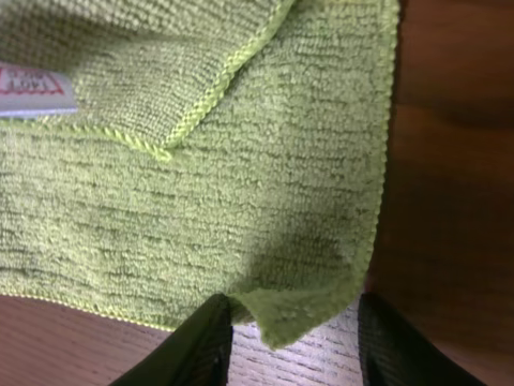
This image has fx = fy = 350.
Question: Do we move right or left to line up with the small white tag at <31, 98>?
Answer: Left.

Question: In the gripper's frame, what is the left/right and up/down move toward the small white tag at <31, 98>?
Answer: Left by 7.0 centimeters, up by 5.5 centimeters.

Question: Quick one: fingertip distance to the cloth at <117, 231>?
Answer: About 6.5 centimeters.

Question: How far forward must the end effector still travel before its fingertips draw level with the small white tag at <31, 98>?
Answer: About 2.2 centimeters.

